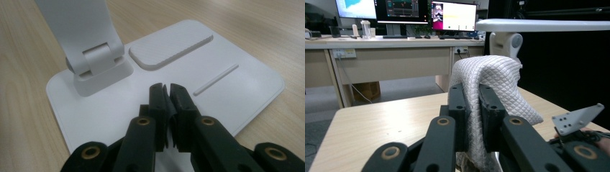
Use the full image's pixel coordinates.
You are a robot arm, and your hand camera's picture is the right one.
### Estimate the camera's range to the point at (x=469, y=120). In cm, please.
8.8

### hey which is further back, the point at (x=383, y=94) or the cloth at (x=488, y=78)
point at (x=383, y=94)

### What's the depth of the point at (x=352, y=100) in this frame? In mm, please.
1837

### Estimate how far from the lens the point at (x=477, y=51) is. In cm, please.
200.4

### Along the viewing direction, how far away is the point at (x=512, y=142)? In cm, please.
6.0

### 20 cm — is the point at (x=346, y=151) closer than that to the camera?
no

